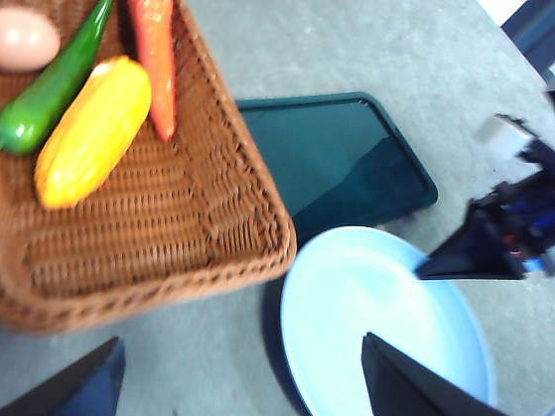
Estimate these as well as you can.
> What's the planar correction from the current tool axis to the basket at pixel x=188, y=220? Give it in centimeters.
4.6 left / 4.0 down
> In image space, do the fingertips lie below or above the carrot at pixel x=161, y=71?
below
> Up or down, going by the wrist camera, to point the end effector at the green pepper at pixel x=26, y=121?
up
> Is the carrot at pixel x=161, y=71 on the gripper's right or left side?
left
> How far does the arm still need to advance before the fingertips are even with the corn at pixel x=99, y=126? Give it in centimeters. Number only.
20.5
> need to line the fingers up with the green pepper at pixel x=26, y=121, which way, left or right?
left
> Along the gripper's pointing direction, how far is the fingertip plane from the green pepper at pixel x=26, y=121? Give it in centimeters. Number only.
19.7
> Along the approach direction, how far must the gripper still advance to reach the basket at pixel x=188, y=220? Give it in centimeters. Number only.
23.2
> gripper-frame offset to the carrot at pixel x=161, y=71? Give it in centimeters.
6.8 left / 7.0 up / 28.2 forward
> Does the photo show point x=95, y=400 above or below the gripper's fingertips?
below
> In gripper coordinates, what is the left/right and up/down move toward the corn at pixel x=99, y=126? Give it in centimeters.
9.8 left / 3.5 up
